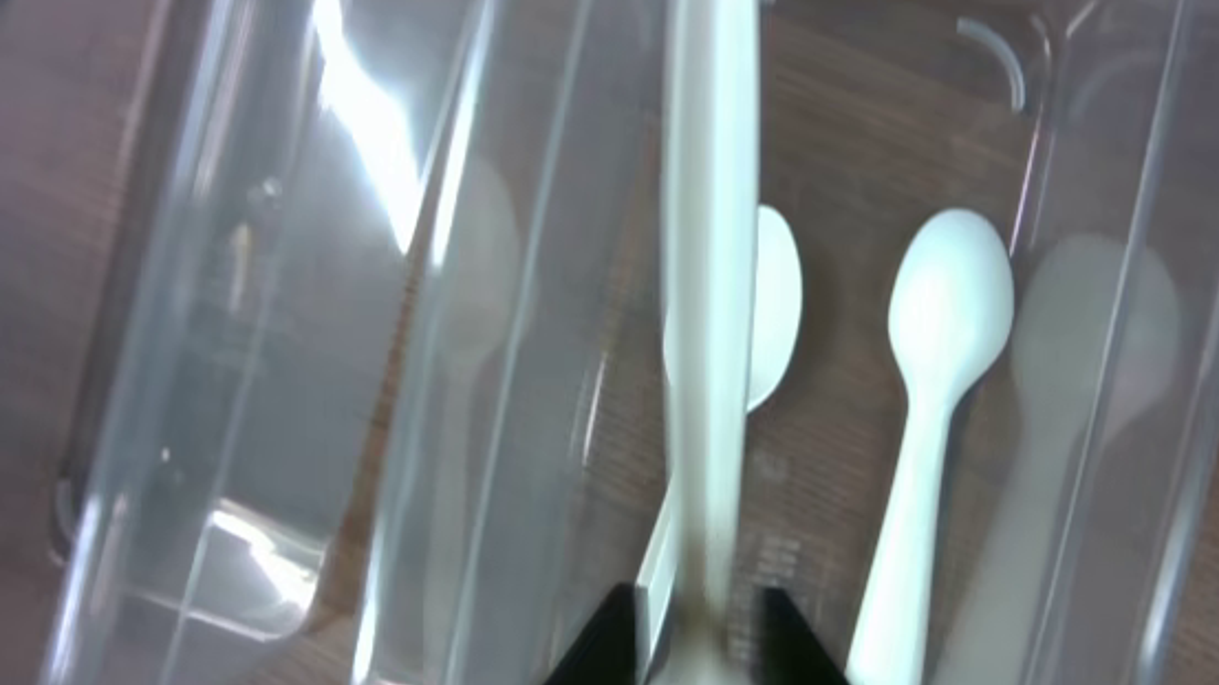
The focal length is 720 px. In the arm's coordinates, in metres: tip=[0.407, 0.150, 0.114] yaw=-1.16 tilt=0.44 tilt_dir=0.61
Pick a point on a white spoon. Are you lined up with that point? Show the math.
White spoon: pixel (777, 256)
Where the gripper would land: (737, 471)
Offset right in the image ~ 0.011 m
Offset up in the image ~ 0.064 m
Image right, in the arm's axes = (cos(yaw), sin(yaw)) = (cos(-1.16), sin(-1.16)) = (0.399, -0.917)
Image up, in the arm's axes = (-sin(yaw), cos(yaw)) = (0.917, 0.399)
Move = offset right * image right + offset up * image up = 0.011 * (0.399, -0.917) + 0.064 * (0.917, 0.399) = (0.063, 0.015) m
New position = tip + move = (0.407, 0.150) + (0.063, 0.015) = (0.470, 0.165) m
Length of the move = sqrt(0.063**2 + 0.015**2) = 0.065 m
Lined up (within 0.02 m)? 0.065 >= 0.02, so no
